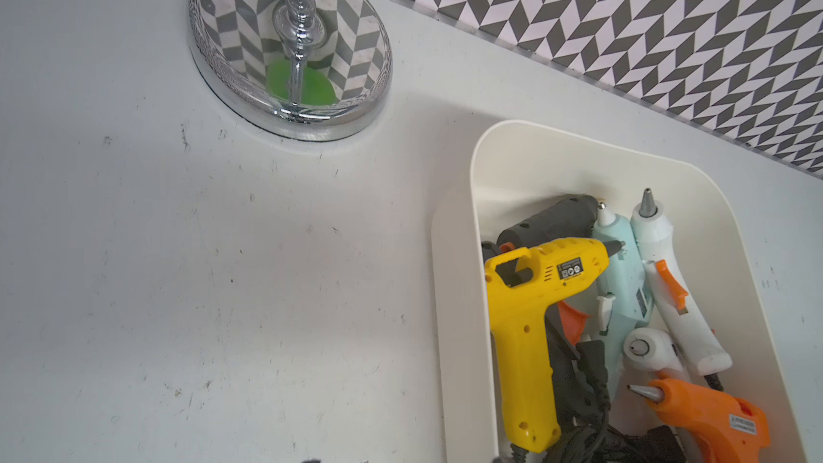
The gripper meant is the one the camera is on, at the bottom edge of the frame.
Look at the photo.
For alignment with the yellow gun located at x=558, y=268, the direction of travel is right.
Horizontally, the orange glue gun located at x=726, y=423 is offset from the gripper to the right.
In the gripper's forward direction, the gap from the tips to the orange glue gun located at x=726, y=423 measures 84 mm.
The yellow gun located at x=558, y=268 appears at a camera distance of 217 mm.
